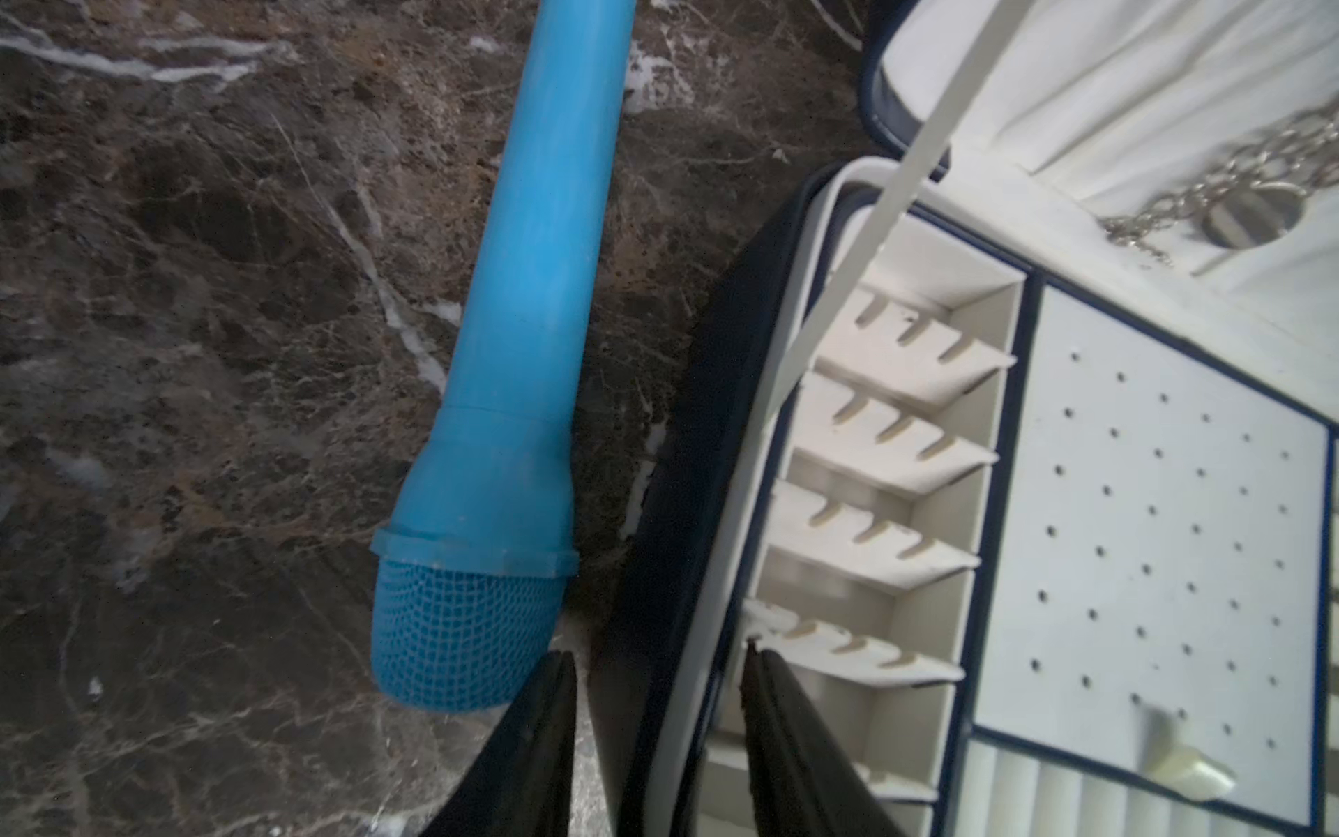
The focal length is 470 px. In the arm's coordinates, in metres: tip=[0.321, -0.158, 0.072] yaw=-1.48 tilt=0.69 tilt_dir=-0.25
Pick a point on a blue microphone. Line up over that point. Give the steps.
Blue microphone: at (521, 364)
Spot straight below the gripper: (658, 671)
Offset right in the image ≈ -0.029 m
Offset up in the image ≈ 0.064 m
Image right, in the arm's axes = (cos(yaw), sin(yaw)) = (cos(-1.48), sin(-1.48)) = (0.091, -0.996)
Image up, in the arm's axes = (-sin(yaw), cos(yaw)) = (0.996, 0.091)
Move = offset right × image right + offset up × image up = -0.029 × (0.091, -0.996) + 0.064 × (0.996, 0.091) = (0.061, 0.035) m
Goal = tip + move = (0.321, -0.158) + (0.061, 0.035) = (0.382, -0.123) m
Distance to move = √(0.061² + 0.035²) = 0.070 m
Already lined up (within 0.02 m)? 0.070 ≥ 0.02, so no
